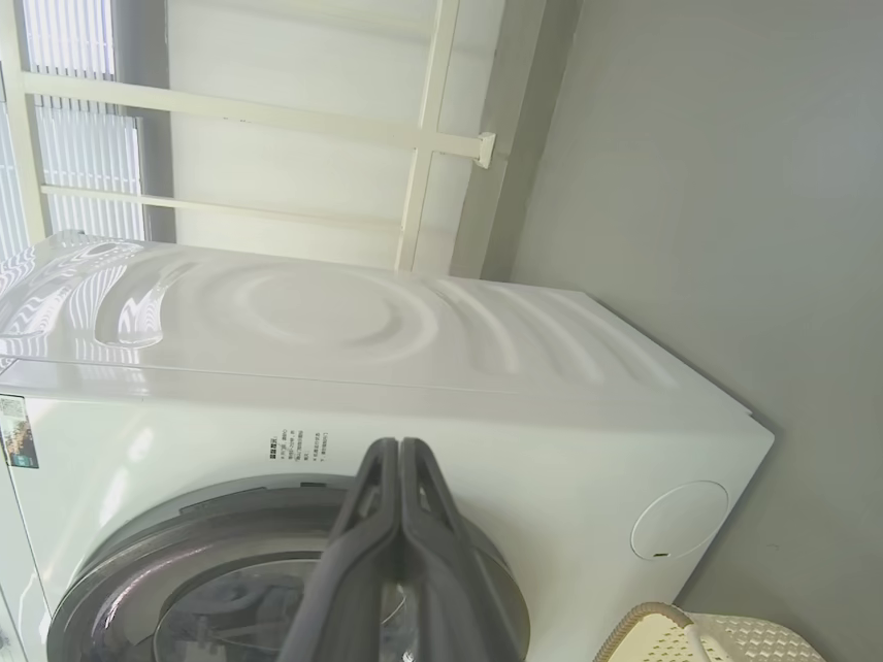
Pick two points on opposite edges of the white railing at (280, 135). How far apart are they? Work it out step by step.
True size ≈ 93.5 cm
Endpoints: (10, 135), (493, 135)
Size in pixels = 493 - 10 = 483 px
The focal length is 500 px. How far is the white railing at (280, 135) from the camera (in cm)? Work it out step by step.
Depth = focal length * true size / size in pixels = 500 * 93.5 / 483 = 96.8 cm
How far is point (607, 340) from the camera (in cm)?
58.5
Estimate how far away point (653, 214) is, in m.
0.661
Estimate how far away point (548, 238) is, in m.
0.940
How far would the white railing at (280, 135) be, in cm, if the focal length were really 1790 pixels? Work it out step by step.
Depth = focal length * true size / size in pixels = 1790 * 93.5 / 483 = 346.5 cm
